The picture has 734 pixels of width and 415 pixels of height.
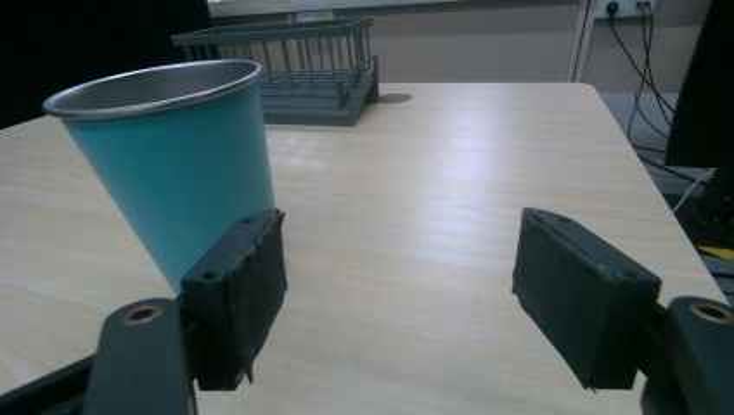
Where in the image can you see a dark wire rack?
[296, 59]

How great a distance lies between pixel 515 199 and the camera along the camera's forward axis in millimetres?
287

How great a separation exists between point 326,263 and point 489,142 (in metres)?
0.229

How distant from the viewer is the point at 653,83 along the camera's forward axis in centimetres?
140.7

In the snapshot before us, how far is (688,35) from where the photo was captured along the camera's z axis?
1.306 m

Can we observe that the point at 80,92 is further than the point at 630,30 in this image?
No

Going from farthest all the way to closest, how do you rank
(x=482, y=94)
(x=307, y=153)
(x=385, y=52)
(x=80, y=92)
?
(x=385, y=52)
(x=482, y=94)
(x=307, y=153)
(x=80, y=92)

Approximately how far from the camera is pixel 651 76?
4.607ft

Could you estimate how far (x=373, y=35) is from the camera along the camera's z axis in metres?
1.740

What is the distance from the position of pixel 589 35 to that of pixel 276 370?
1.684 metres

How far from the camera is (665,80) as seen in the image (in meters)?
1.397

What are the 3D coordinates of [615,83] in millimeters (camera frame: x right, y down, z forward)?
(981, -486, 1471)

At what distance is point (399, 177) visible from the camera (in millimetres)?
335

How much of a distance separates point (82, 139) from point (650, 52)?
1.766 metres

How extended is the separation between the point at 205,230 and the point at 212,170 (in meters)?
0.029

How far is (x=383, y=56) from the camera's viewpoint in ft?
5.833

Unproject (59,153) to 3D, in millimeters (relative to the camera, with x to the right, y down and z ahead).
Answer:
(-374, -66, 455)

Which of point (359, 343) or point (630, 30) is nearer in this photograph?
point (359, 343)
